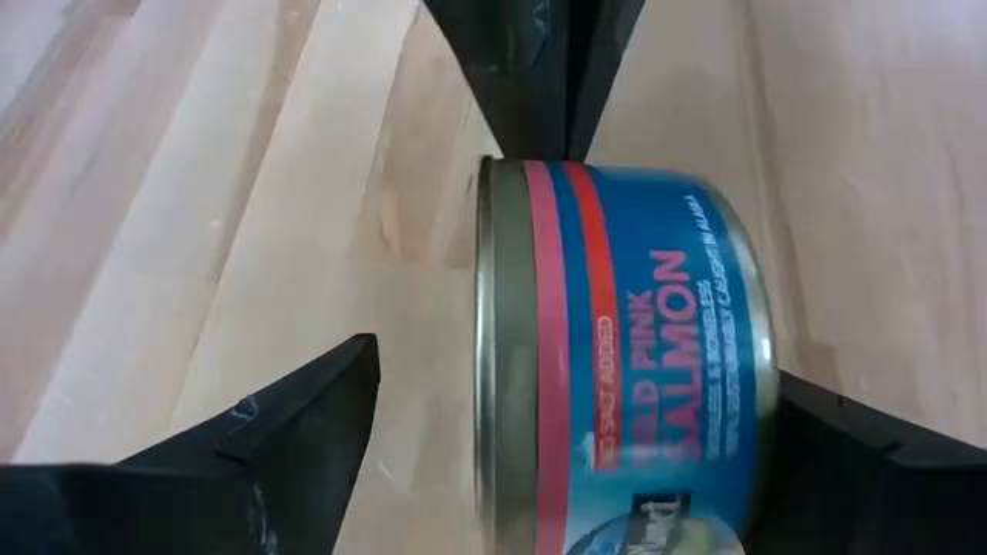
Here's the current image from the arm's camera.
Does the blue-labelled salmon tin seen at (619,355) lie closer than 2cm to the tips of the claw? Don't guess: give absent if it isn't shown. no
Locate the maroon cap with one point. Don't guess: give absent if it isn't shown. absent
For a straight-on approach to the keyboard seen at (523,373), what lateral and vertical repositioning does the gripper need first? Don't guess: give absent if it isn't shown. absent
